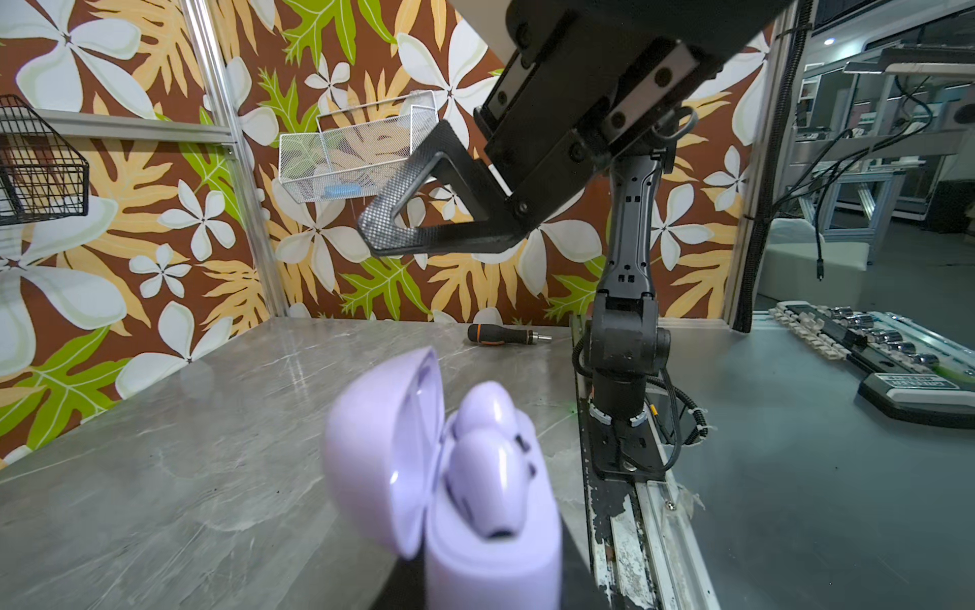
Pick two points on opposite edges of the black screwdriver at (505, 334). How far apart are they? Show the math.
Actual span ≈ 15.2 cm
Opposite edges: (467, 334), (550, 336)
Apparent span = sqrt((550 - 467)^2 + (336 - 334)^2) = 83 px
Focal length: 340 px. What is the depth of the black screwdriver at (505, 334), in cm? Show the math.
Distance = focal length * actual span / apparent span = 340 * 15.2 / 83 = 62.3 cm
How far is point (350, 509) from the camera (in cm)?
5.2
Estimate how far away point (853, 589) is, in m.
0.259
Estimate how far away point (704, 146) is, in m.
0.569
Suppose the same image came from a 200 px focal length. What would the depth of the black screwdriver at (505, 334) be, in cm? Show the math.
Distance = focal length * actual span / apparent span = 200 * 15.2 / 83 = 36.6 cm
